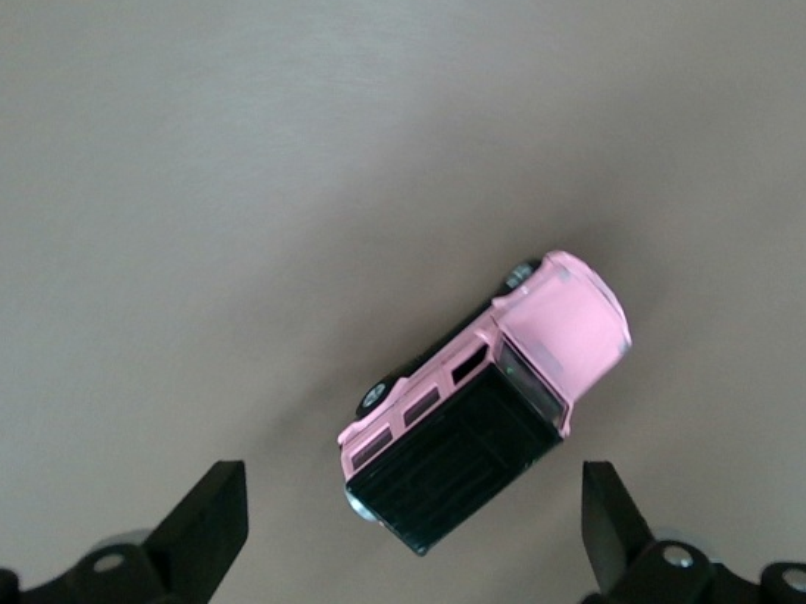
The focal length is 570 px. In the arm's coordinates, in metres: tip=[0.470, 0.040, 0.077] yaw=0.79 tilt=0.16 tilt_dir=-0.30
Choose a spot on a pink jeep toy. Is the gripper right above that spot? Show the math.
Pink jeep toy: at (484, 406)
Where the gripper would land: (413, 380)
Error right in the picture ~ 0.025 m
Error up in the picture ~ 0.001 m
Picture right, in the arm's axes = (cos(yaw), sin(yaw)) = (cos(0.79), sin(0.79)) = (0.704, 0.710)
Picture up, in the arm's axes = (-sin(yaw), cos(yaw)) = (-0.710, 0.704)
Move = error right * picture right + error up * picture up = 0.025 * (0.704, 0.710) + 0.001 * (-0.710, 0.704) = (0.017, 0.018) m
New position = tip + move = (0.470, 0.040) + (0.017, 0.018) = (0.487, 0.058) m
Length of the move = sqrt(0.017**2 + 0.018**2) = 0.025 m
Lined up (within 0.02 m)? 0.025 >= 0.02, so no
